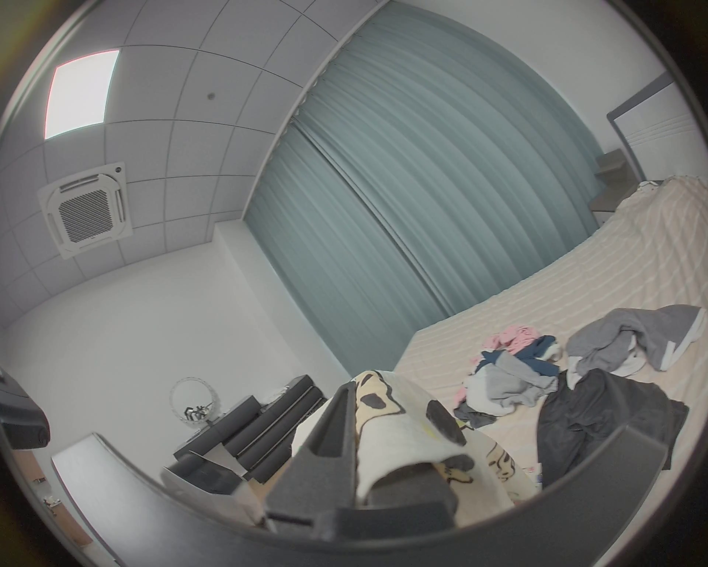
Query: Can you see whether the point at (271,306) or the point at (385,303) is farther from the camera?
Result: the point at (271,306)
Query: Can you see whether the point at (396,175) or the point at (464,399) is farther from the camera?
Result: the point at (396,175)
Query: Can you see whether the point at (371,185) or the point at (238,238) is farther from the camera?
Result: the point at (238,238)
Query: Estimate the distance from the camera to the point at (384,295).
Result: 1.78 m
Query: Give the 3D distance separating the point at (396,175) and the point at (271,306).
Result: 2.00 m
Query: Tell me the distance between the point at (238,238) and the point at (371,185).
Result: 2.02 m
